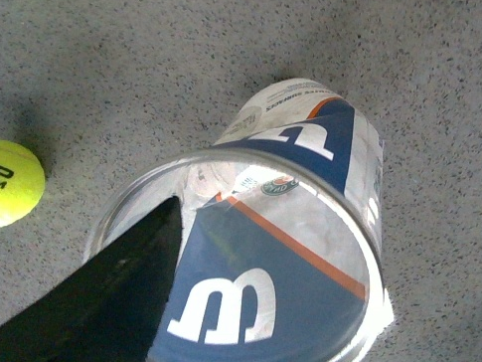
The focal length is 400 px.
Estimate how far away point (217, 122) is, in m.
0.309
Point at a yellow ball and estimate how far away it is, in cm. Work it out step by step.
Pixel: (10, 174)
Edge pixels: (10, 142), (10, 223)
Size in pixels = 223 - 142 = 81 px
Physical size ~ 6.1 cm
Depth = focal length * physical size / size in pixels = 400 * 6.1 / 81 = 30.1 cm
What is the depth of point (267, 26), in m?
0.293
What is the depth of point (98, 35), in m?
0.310
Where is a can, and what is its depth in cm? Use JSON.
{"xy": [281, 163], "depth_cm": 9.8}
